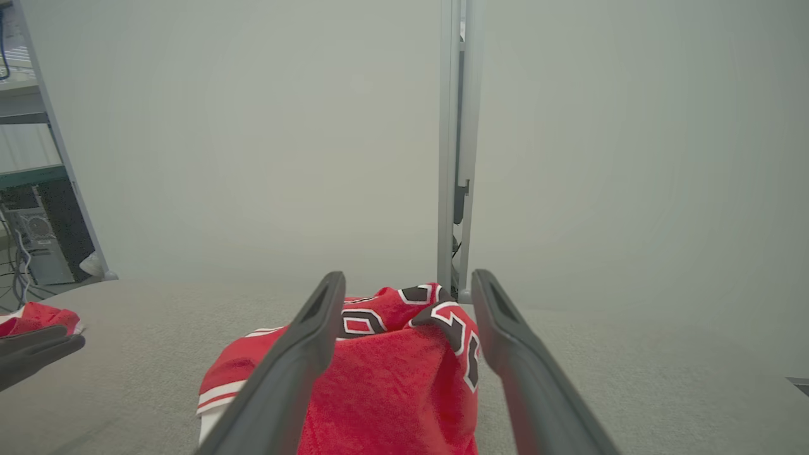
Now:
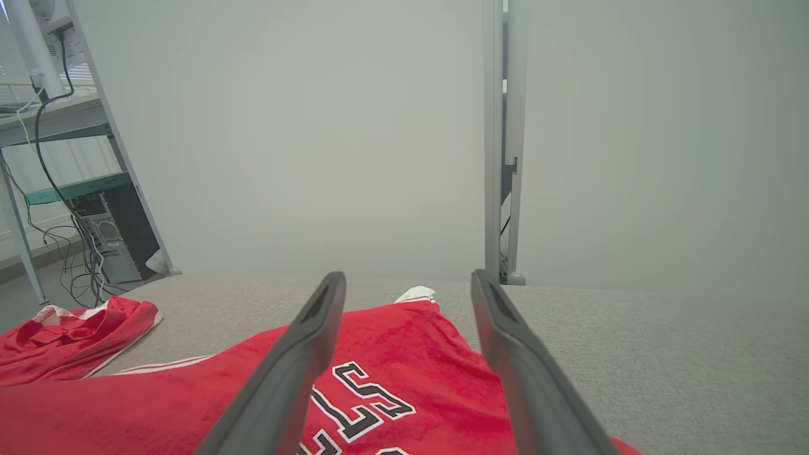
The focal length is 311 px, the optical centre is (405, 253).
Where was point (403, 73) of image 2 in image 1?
[363, 89]
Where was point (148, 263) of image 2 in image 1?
[82, 264]
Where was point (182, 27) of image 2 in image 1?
[135, 20]
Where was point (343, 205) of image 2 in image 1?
[297, 215]
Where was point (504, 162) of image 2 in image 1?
[457, 183]
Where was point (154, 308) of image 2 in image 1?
[75, 317]
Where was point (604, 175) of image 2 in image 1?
[548, 201]
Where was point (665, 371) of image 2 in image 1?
[584, 391]
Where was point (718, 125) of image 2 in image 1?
[648, 162]
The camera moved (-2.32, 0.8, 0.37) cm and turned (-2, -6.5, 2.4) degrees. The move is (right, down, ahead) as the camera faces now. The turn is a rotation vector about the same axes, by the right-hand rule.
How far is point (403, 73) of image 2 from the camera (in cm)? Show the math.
Same point in image 1: (363, 89)
Lens distortion: small
Corrected for the turn = (363, 89) rotated by (2, 6.5, -2.4) degrees = (391, 78)
Parallax in x = 391 - 403 = -12 px
Pixels from centre = 391 - 405 = -14 px
Depth = (focal length * move right - pixels from centre * move ahead) / parallax = (311 * (-2.32) - (-14) * 0.37) / (-12) = (-721.52 - (-5.18)) / (-12) = -716.34 / (-12) = 59.7 cm
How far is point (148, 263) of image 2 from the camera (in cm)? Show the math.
Same point in image 1: (82, 264)
Lens distortion: too large to triangulate
Estimated depth ~ 129.7 cm
